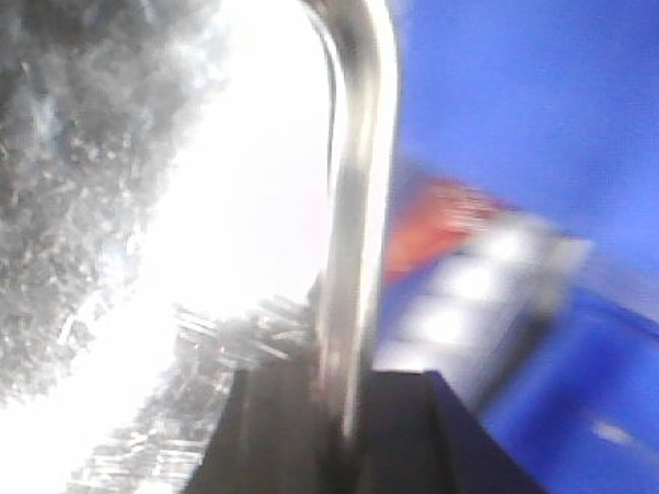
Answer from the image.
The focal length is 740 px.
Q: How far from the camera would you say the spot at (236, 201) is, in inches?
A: Looks like 5.7in.
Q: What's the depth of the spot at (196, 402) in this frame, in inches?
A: The camera is 6.1in from the spot at (196, 402).
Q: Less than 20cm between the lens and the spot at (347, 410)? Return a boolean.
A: true
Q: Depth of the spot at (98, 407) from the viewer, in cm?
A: Around 15.4cm.
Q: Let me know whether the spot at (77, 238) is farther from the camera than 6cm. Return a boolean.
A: true
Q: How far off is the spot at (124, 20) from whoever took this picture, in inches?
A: Maybe 5.3in.
